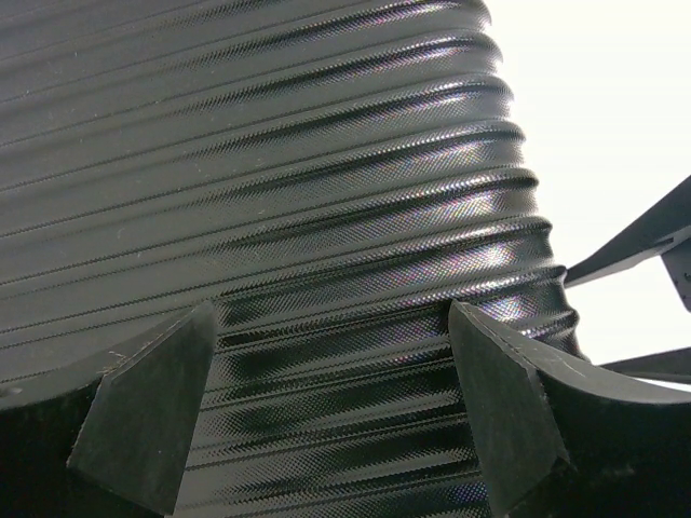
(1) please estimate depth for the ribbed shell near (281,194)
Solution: 17.0 cm
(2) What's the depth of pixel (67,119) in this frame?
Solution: 18.7 cm
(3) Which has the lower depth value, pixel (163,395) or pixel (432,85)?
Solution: Pixel (163,395)
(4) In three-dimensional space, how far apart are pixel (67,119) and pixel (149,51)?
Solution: 4.8 cm
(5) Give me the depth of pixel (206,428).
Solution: 16.2 cm
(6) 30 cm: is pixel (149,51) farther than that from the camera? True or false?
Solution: False
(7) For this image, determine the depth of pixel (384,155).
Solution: 16.6 cm
